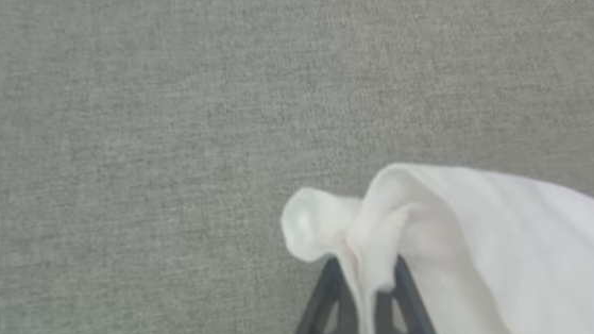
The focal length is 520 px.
Input: How far from the camera would you say the spot at pixel column 47, row 51 is?
A. 7.7 inches
B. 16.0 inches
Output: A.
Input: Depth estimate for the spot at pixel column 391, row 79, please.
A. 7.1 inches
B. 11.5 inches
Output: A.
Input: What's the length of the vector from the spot at pixel column 147, row 160 to the spot at pixel column 240, row 177?
Output: 1.2 inches
Input: Find the distance between the spot at pixel column 258, row 22 and the camera.
A. 7.8 inches
B. 3.6 inches
C. 0.8 inches
D. 1.7 inches
Output: A.
Input: What depth does the camera see the spot at pixel column 147, row 160 at?
A. 6.7 inches
B. 9.9 inches
Output: A.
Input: Along the viewing direction, how far away is the spot at pixel column 291, row 50?
A. 7.5 inches
B. 3.7 inches
Output: A.
